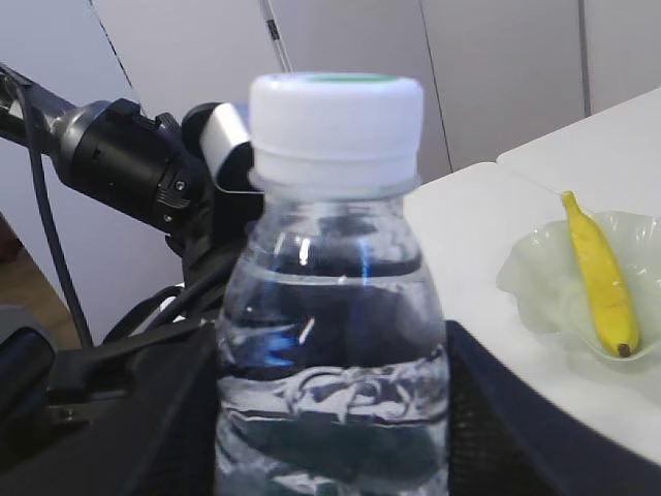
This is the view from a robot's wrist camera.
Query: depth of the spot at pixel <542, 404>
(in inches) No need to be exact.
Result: 3
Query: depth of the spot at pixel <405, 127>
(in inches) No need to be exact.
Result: 4
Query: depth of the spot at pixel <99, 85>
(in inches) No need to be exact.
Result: 54
